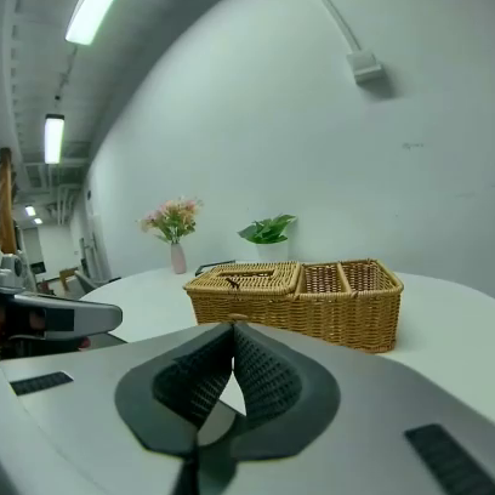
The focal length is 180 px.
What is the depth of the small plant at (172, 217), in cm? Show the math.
Actual size ≈ 15.3 cm
Opposite edges: (162, 205), (186, 234)
Apparent size = √((186 − 162)² + (234 − 205)²) = 38 px
Depth = focal length × actual size / apparent size = 180 × 15.3 / 38 = 72.5 cm
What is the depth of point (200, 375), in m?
0.070
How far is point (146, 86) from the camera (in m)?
1.186
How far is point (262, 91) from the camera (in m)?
0.626
